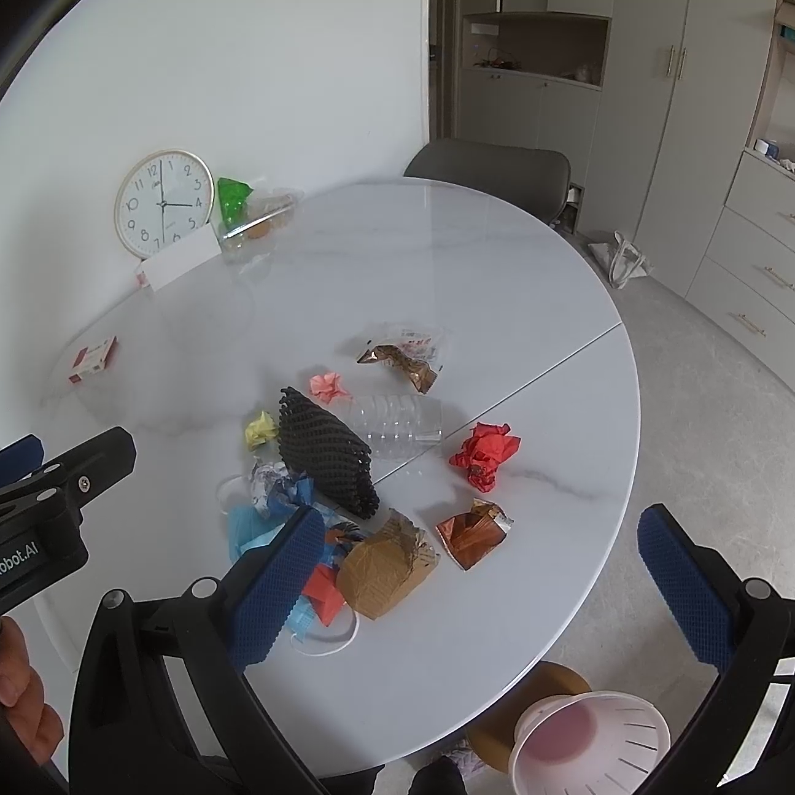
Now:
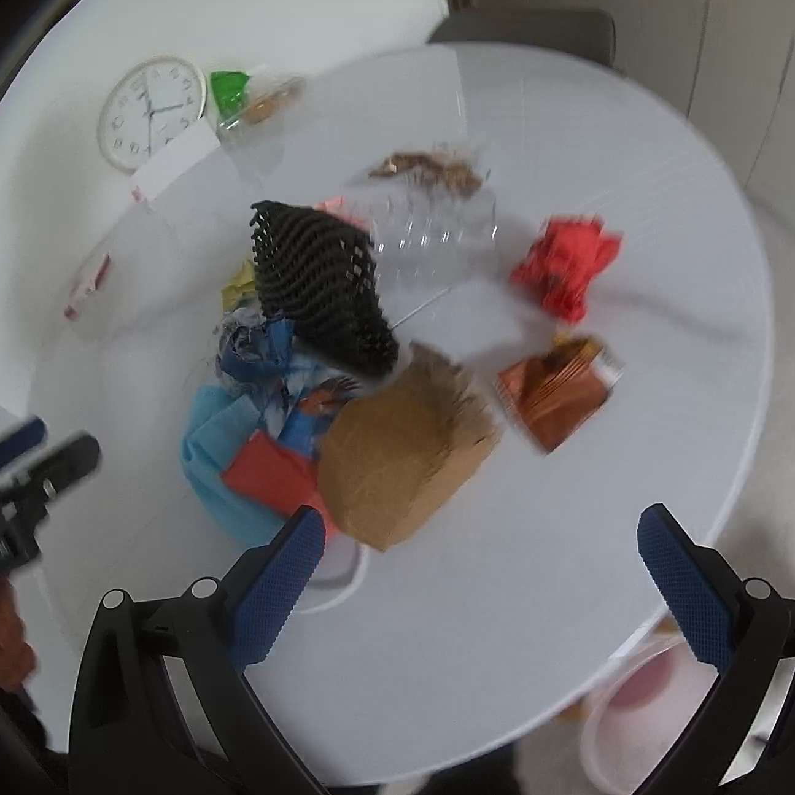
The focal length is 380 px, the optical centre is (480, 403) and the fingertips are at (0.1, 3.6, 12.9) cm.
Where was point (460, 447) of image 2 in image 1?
[417, 569]
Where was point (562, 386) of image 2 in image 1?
[475, 532]
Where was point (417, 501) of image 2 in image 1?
[393, 594]
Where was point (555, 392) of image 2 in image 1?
[471, 536]
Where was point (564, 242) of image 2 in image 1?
[482, 445]
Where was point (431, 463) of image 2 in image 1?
[402, 577]
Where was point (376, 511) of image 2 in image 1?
[372, 599]
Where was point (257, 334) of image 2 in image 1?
[287, 483]
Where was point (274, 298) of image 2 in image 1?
[294, 456]
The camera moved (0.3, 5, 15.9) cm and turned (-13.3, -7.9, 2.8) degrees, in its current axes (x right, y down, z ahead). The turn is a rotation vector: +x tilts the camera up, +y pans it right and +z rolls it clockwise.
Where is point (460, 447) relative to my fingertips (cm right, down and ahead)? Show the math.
Same point in image 1: (417, 569)
Lens distortion: too large to triangulate
Depth ≈ 16.5 cm
Right of the camera = (x − centre x) × depth ÷ focal length = (460 − 480) × 16.5 ÷ 380 = -0.9 cm
Down from the camera = (y − centre y) × depth ÷ focal length = (447 − 403) × 16.5 ÷ 380 = 1.9 cm
From the fingertips = (right, down, depth) − fingertips = (-0.9, 1.9, 16.5) − (0.1, 3.6, 12.9) = (-1.0, -1.7, 3.6) cm
Between the fingers? no
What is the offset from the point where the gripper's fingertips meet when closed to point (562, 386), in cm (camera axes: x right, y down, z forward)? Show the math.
Same point in image 1: (475, 532)
Lens distortion: too large to triangulate
Depth ≈ 21.4 cm
Right of the camera = (x − centre x) × depth ÷ focal length = (562 − 480) × 21.4 ÷ 380 = 4.6 cm
Down from the camera = (y − centre y) × depth ÷ focal length = (386 − 403) × 21.4 ÷ 380 = -1.0 cm
From the fingertips = (right, down, depth) − fingertips = (4.6, -1.0, 21.4) − (0.1, 3.6, 12.9) = (4.5, -4.6, 8.5) cm
Between the fingers? no
